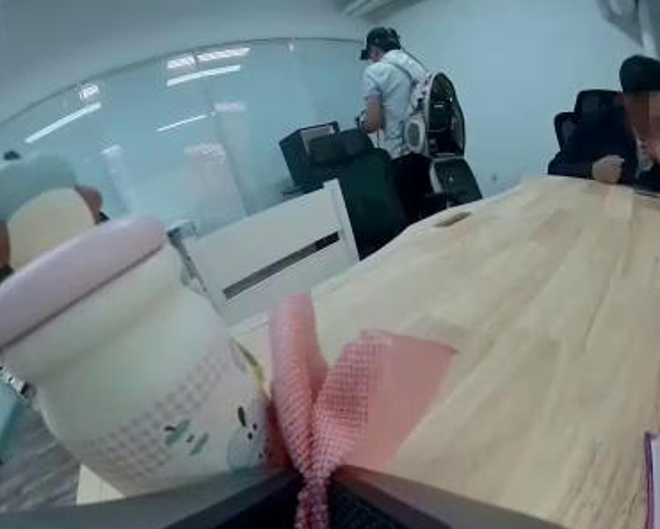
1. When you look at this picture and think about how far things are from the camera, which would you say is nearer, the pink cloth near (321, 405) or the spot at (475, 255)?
The pink cloth near (321, 405)
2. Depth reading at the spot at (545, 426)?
12.3 cm
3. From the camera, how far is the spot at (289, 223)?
55.8 cm
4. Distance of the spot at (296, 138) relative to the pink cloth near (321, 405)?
257.3 cm
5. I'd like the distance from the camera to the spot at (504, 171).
286.8 cm
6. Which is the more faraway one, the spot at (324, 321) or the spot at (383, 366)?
The spot at (324, 321)
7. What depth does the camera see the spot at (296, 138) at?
236.1 cm
